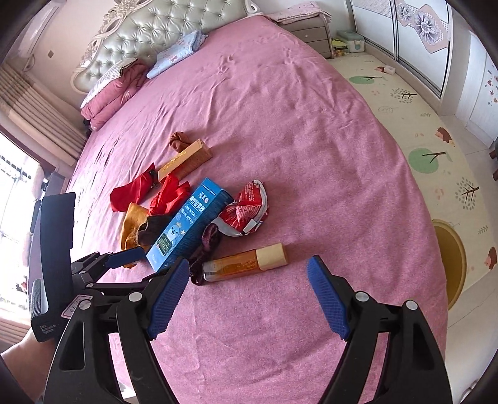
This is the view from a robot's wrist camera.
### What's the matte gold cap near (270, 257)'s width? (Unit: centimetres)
I'd say 3.7cm.

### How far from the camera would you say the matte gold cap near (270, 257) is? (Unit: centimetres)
Approximately 23.4cm.

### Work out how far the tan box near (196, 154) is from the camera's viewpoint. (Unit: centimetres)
The depth is 36.4cm.

